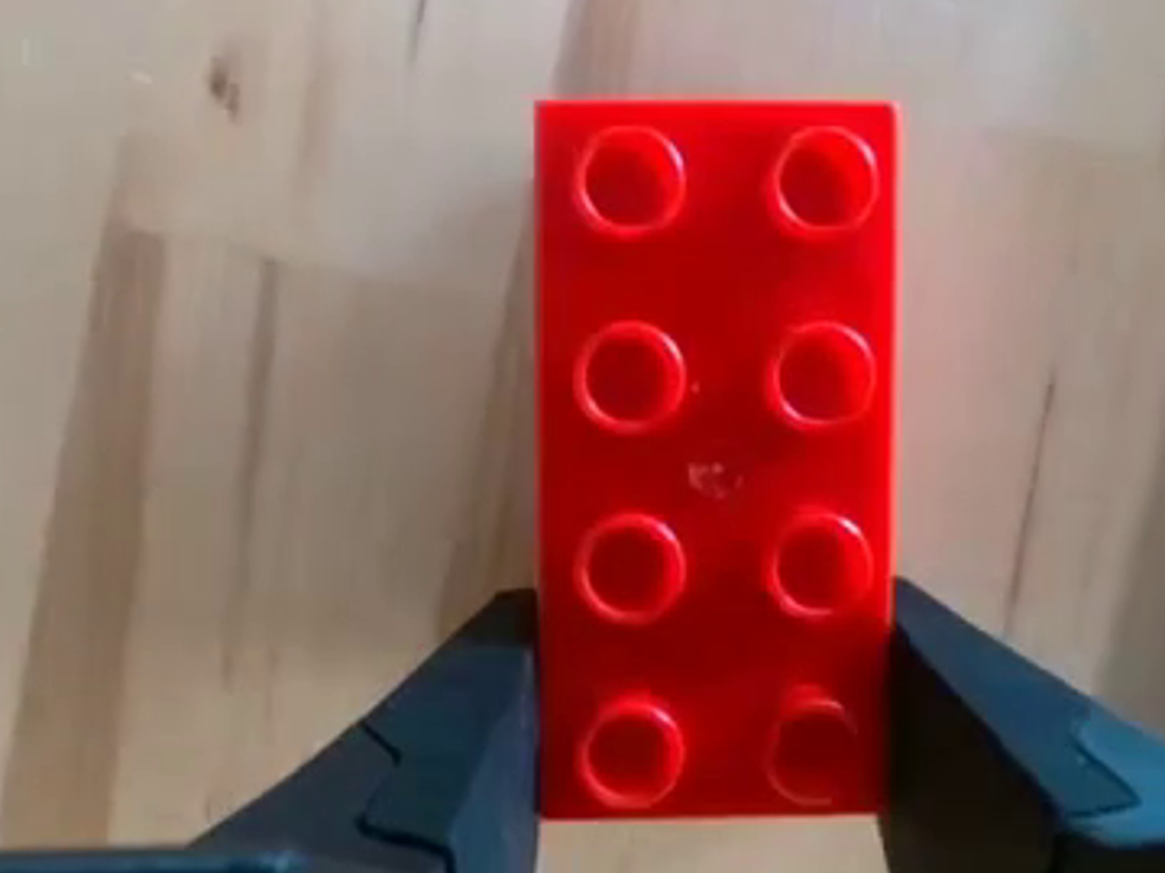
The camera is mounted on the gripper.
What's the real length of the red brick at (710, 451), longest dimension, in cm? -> ~6.1 cm
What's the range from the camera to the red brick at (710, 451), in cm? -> ~8.9 cm
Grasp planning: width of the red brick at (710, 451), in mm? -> ~30 mm
